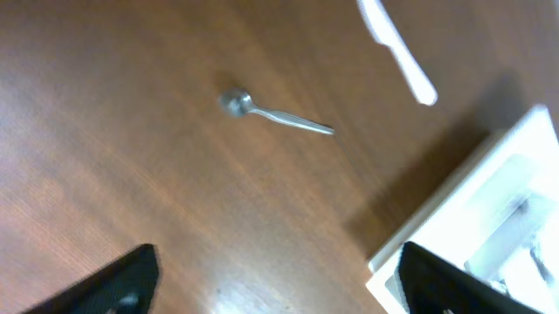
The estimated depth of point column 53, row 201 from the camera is 25.7 centimeters.
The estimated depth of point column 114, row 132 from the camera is 26.3 centimeters.
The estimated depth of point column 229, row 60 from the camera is 28.4 centimeters.
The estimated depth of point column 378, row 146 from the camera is 36.0 centimeters.
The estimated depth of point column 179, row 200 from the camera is 29.3 centimeters.
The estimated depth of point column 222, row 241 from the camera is 31.5 centimeters.
